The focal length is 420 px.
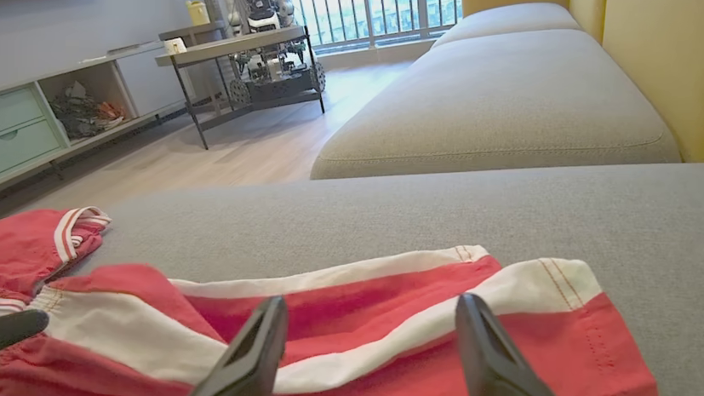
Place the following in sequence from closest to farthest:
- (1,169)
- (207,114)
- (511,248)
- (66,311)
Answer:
1. (66,311)
2. (511,248)
3. (1,169)
4. (207,114)

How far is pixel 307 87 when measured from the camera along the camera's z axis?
3.041m

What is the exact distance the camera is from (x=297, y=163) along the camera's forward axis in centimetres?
184.8

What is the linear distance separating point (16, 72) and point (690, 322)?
301.1 centimetres

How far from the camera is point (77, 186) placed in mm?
2158

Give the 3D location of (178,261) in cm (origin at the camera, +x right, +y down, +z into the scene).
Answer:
(-15.4, 5.6, 37.3)

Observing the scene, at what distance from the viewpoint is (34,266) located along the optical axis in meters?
0.373

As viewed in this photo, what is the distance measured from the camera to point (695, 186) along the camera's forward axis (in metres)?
0.335

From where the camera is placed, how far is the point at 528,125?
635mm

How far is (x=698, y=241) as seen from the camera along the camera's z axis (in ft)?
0.849

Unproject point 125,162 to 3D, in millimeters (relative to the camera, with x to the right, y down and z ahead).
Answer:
(-1253, -191, 2418)

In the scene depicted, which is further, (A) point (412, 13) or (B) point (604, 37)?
(A) point (412, 13)

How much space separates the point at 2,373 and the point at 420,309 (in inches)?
8.08

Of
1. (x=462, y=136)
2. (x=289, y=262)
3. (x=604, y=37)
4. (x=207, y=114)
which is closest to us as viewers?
(x=289, y=262)

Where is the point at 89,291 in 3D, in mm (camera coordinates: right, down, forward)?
(-131, 46, 206)

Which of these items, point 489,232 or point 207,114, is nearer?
point 489,232

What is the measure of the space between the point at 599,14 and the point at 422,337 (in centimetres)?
167.6

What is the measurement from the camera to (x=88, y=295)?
0.206 m

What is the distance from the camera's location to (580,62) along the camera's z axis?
949 mm

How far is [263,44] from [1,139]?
1.262 metres

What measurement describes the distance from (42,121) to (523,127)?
7.556 ft

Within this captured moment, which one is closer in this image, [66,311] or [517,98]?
[66,311]

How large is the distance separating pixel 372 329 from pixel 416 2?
415.5 cm
